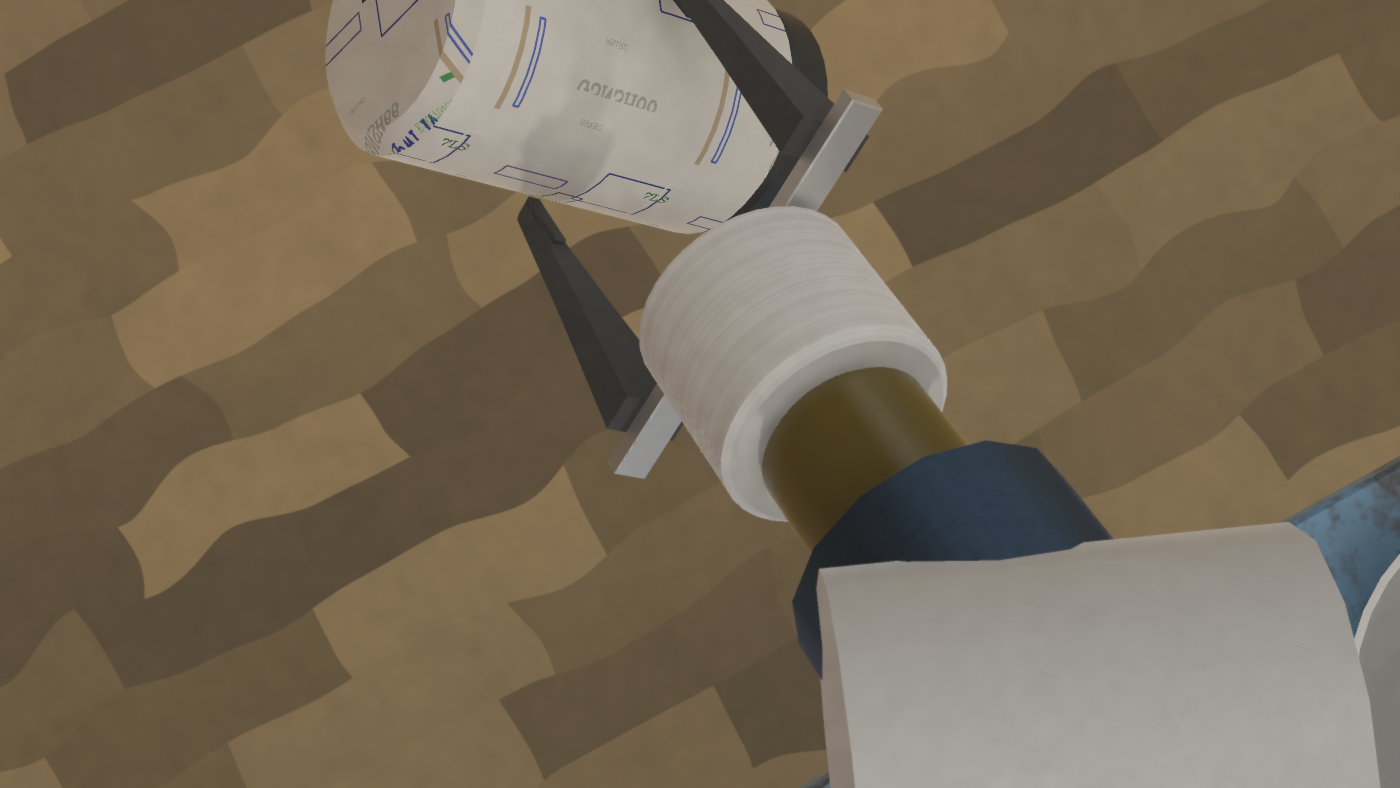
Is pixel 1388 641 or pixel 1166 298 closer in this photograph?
pixel 1388 641

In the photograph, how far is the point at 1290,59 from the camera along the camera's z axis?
160.0 centimetres

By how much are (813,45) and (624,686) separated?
841mm

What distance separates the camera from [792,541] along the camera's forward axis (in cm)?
156.6

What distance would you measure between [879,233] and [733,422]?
0.979 meters

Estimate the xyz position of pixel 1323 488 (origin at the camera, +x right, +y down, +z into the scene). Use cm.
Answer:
(40.2, 6.1, 157.1)

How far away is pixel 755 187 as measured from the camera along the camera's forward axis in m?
0.759

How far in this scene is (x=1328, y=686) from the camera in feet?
1.680

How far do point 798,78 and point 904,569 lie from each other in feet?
0.594

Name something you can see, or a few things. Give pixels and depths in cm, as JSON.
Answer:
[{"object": "jar", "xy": [566, 101], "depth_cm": 70.5}]

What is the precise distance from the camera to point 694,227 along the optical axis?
2.535ft

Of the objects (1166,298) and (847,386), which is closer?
(847,386)

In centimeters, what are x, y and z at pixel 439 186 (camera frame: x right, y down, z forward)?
(-17.0, -13.5, 158.8)

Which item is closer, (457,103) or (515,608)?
(457,103)

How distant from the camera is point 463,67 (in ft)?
2.241

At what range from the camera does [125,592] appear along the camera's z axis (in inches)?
61.42

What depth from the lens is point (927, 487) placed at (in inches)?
22.44

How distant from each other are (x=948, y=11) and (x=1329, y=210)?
28.0 centimetres
